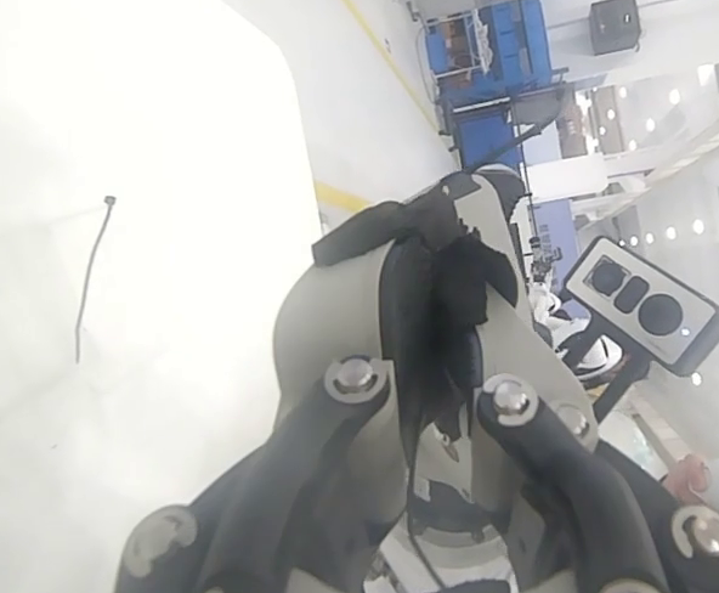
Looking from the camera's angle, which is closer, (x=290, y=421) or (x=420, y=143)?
(x=290, y=421)

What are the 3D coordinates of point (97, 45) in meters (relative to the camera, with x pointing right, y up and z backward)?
(-0.178, 0.179, -0.405)

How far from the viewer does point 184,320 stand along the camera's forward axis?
44.7 cm

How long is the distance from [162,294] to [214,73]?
0.25 meters

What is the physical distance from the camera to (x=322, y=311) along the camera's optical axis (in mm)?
120

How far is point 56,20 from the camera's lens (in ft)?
1.23

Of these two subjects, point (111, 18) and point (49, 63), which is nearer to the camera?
point (49, 63)

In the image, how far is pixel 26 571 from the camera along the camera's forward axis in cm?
30.3

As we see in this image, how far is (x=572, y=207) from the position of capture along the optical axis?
6185 millimetres

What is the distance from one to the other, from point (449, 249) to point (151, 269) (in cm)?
33.4

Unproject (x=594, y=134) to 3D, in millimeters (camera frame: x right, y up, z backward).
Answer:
(2943, 2027, -6163)

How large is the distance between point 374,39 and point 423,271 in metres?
4.16

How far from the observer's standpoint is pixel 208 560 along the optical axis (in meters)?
0.07

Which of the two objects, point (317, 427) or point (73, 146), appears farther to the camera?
point (73, 146)

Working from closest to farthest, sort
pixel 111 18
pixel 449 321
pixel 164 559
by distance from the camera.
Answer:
pixel 164 559 → pixel 449 321 → pixel 111 18

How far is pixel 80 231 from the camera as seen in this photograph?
368 millimetres

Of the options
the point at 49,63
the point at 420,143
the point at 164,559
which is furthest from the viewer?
the point at 420,143

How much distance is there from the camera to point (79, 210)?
1.210 ft

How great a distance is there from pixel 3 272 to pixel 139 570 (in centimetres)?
28.6

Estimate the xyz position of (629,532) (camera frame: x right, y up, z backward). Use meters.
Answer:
(0.035, -0.030, -0.067)

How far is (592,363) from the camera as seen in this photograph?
0.830 feet

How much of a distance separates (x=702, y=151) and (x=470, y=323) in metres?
7.12

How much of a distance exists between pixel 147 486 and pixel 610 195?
6.91 metres
